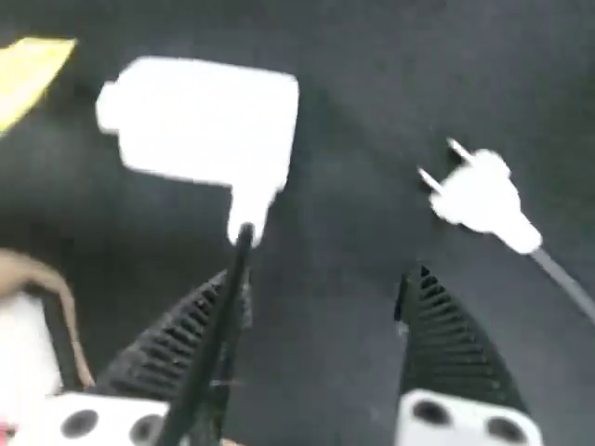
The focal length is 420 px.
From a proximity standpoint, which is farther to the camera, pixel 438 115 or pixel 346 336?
pixel 346 336

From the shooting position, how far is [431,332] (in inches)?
3.85

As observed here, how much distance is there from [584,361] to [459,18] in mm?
156

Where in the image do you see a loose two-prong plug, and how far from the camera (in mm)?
[479,195], 138 mm

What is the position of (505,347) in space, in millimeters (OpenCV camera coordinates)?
(90, 56, 179)

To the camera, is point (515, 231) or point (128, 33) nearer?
point (128, 33)

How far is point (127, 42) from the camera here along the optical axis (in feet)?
0.413

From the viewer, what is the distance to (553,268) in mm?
159

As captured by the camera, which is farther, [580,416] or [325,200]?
[580,416]

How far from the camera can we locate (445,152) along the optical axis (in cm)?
13.9

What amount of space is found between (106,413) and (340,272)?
4.09 inches

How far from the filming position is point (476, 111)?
0.433 feet

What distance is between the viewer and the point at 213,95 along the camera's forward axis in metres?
0.120

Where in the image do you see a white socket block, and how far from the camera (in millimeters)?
(201,117), 121 millimeters

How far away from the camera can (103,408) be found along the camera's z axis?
77 millimetres

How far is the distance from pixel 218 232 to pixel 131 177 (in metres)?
0.036

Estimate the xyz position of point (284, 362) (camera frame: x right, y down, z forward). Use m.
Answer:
(-0.003, 0.065, 0.189)

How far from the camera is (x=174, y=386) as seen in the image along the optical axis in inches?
3.29

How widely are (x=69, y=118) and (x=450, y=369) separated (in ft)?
0.434
